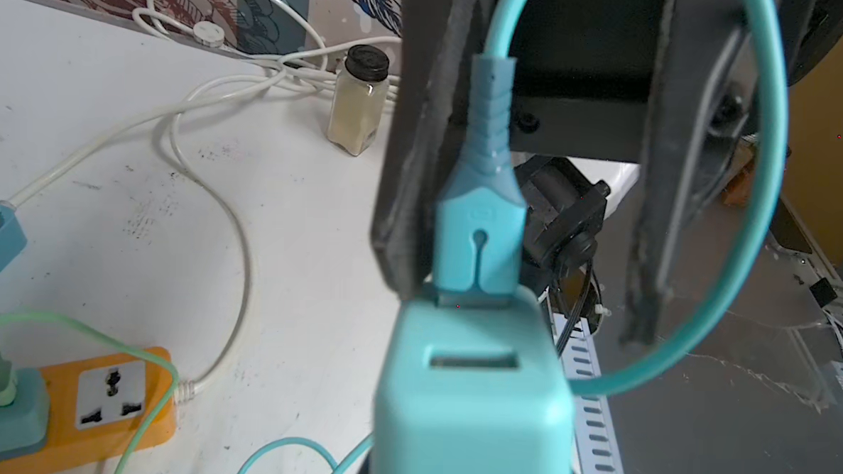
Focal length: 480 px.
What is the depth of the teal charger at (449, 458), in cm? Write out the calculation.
True size ≈ 2.4 cm
Edges: (371, 458), (571, 458)
Size in the image = 571 - 371 = 200 px
Depth = focal length * true size / size in the image = 480 * 2.4 / 200 = 5.8 cm
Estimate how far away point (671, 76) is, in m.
0.076
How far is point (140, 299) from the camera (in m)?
0.358
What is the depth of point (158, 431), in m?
0.295
